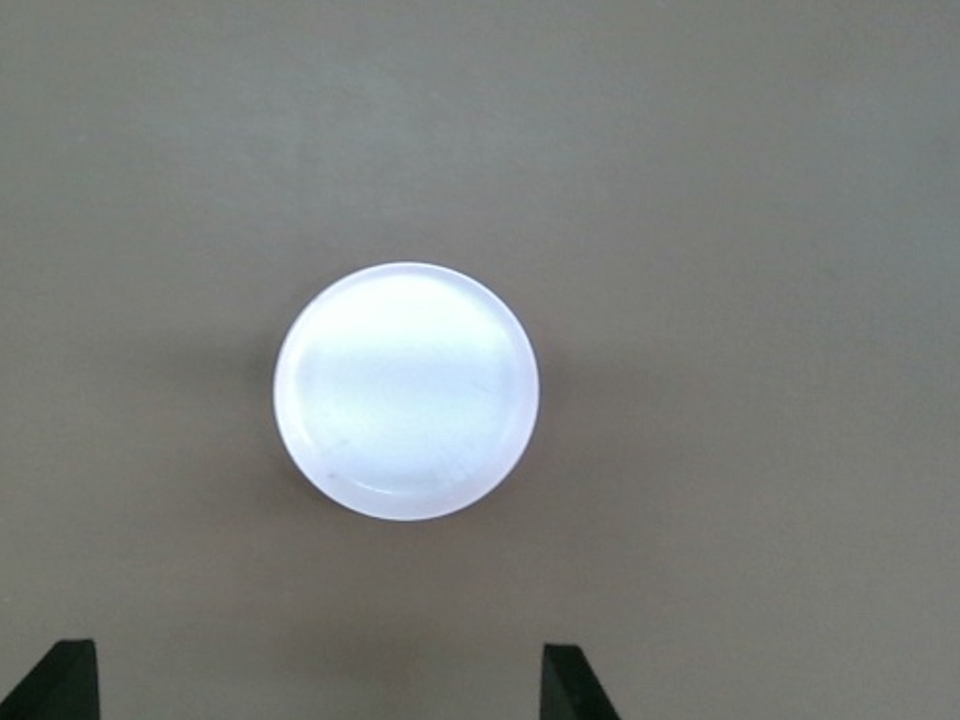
The round white plate located at (404, 383) lies at roughly 53.6 centimeters from the camera.
With respect to the fingers, the round white plate located at (404, 383) is located on the right.
